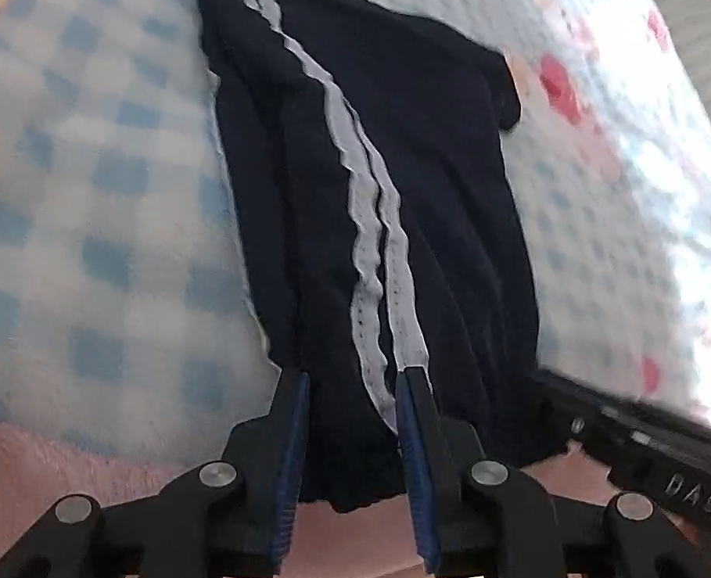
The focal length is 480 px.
Query: Please report the distance between the lens and the surface at (84, 134). [metres] Just the number.
Result: 0.122
Query: Please tell me the depth of the surface at (688, 285) as seen from the camera. [metres] Just the number.
Result: 0.415
Query: Let me check the distance from the surface at (435, 195) to the surface at (256, 436). [metres] Just the number.
Result: 0.140
